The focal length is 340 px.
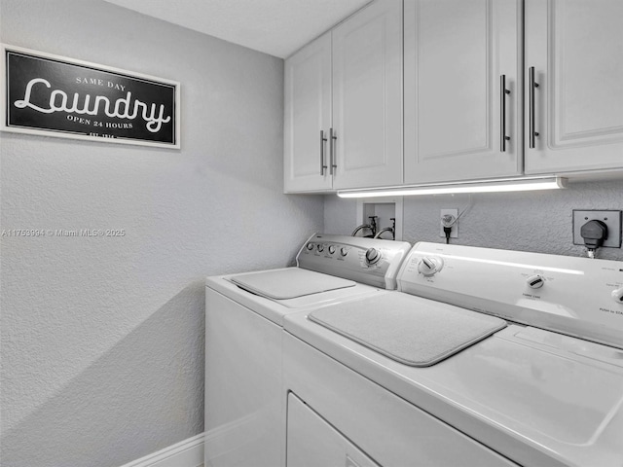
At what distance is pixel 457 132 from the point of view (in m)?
1.09

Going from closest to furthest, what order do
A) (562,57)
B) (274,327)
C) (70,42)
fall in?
(562,57) < (274,327) < (70,42)

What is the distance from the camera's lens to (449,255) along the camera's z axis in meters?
1.29

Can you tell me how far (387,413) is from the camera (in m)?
0.74

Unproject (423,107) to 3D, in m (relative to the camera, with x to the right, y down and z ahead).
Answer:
(0.39, -0.44, 1.19)

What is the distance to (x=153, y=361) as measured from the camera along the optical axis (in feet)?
5.39

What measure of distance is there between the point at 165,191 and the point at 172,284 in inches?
18.2

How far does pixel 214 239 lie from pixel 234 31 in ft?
3.43

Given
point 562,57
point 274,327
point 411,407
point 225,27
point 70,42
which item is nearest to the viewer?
point 411,407

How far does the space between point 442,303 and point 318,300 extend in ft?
1.49

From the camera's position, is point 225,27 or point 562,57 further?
point 225,27

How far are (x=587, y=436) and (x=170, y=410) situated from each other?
67.8 inches

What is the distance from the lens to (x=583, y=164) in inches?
33.6

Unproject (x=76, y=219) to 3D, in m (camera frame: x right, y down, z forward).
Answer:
(-1.00, -0.06, 1.43)

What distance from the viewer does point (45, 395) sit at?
4.56 feet

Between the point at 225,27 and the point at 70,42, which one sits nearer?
the point at 70,42

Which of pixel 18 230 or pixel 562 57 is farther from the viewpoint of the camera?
pixel 18 230

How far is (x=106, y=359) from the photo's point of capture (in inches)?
60.0

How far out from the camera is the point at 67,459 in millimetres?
1438

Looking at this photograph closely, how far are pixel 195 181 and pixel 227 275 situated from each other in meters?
0.51

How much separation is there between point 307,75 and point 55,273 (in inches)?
58.1

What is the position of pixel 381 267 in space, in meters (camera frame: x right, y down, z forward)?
(0.30, 0.15, 1.48)

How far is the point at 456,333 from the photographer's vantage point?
93 centimetres
